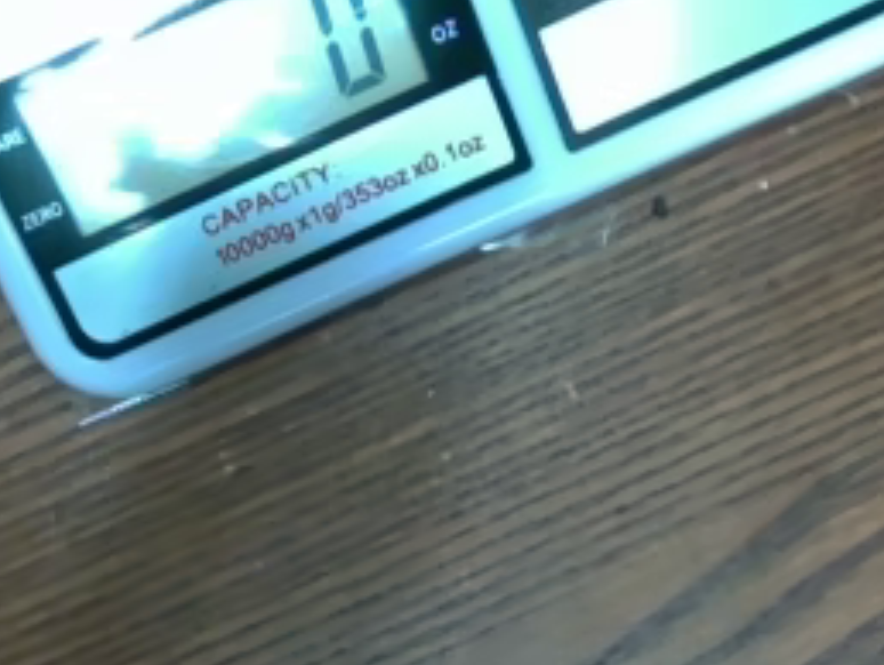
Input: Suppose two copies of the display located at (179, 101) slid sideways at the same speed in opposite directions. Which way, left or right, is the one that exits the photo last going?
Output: Right.
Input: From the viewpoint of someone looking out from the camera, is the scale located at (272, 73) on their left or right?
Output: Left.
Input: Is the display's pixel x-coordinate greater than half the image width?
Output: No.
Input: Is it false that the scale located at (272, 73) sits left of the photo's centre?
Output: No.
